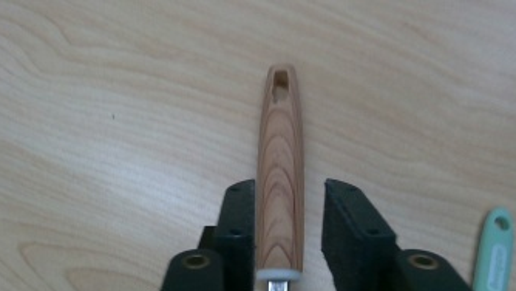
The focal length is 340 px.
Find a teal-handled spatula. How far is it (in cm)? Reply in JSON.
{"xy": [495, 259], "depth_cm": 16.2}
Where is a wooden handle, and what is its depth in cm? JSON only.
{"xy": [280, 169], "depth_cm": 16.2}
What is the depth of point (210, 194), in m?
0.177
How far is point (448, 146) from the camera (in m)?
0.189
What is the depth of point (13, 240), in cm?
16.6
